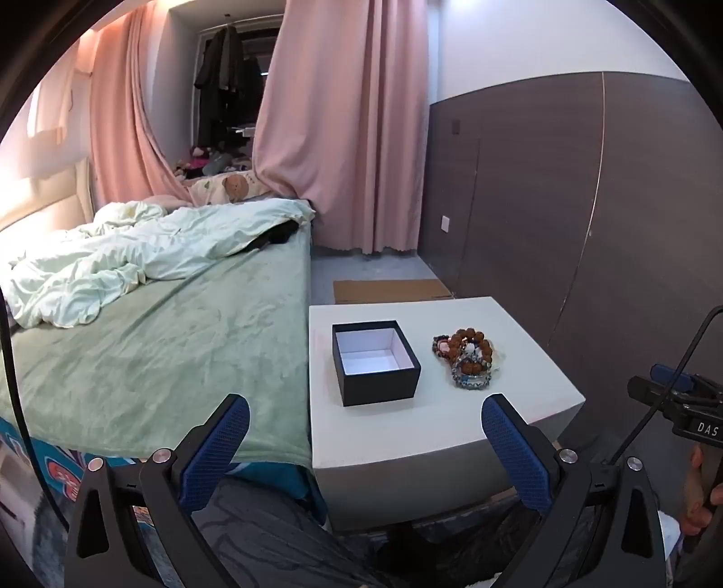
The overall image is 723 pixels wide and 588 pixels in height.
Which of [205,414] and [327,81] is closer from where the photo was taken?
[205,414]

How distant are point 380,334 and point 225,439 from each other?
0.379 meters

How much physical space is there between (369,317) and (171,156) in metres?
2.348

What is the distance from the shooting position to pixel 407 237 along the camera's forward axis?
196.4 cm

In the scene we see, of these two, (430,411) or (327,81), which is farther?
(327,81)

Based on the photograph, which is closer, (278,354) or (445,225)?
(278,354)

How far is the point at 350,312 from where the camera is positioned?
57.0cm

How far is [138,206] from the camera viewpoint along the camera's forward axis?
103.8cm

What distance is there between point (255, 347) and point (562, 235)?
94.7 centimetres

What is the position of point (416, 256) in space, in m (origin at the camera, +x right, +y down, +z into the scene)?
(0.407, -0.452, 2.108)

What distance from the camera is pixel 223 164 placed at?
6.594ft

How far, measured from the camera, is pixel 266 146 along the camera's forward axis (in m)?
1.442

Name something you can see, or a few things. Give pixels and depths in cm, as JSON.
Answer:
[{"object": "black box", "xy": [375, 362], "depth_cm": 44.5}, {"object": "white table", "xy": [533, 362], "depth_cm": 44.1}, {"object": "dark panelled wall", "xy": [588, 204], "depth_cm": 58.8}, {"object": "green sheet", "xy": [158, 335], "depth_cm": 45.9}]

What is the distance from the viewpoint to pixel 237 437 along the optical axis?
91mm

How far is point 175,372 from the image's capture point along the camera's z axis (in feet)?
1.260

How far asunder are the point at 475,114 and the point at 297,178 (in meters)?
1.135

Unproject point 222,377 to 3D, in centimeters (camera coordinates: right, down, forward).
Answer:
(-22.5, 10.0, 39.4)

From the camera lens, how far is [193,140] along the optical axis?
193.1 cm
